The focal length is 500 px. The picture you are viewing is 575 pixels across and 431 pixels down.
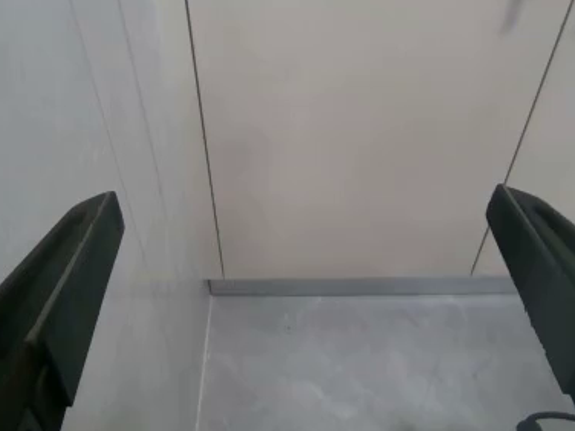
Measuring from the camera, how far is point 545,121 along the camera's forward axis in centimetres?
61.6

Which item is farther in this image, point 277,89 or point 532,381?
point 532,381

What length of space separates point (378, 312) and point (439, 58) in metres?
0.471

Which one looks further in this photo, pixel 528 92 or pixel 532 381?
pixel 532 381

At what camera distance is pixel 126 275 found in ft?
1.275

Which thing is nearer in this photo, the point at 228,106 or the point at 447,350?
the point at 228,106

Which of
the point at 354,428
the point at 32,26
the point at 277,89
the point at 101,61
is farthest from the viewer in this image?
the point at 354,428

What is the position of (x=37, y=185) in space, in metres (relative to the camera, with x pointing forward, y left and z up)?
(0.248, 0.127, 0.015)

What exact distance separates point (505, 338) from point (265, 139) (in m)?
0.542

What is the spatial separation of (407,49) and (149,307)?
378mm

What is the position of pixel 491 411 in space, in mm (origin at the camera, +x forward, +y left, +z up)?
(745, -305, -294)

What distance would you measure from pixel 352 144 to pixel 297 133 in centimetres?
7.1

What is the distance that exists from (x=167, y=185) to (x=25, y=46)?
28.9 centimetres

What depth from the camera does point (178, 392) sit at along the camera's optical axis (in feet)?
1.934

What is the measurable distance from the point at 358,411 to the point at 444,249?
0.276m

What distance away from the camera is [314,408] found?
0.745 metres

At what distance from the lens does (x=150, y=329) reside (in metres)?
0.460

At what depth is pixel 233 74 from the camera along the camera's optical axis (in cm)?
55.4

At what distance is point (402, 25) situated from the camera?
52.3 cm

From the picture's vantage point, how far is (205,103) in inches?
22.75

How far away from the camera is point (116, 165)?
360 mm

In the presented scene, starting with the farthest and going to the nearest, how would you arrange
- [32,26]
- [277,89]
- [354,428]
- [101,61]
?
[354,428], [277,89], [101,61], [32,26]

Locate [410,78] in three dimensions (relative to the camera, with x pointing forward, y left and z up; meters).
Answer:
(0.566, -0.137, 0.154)
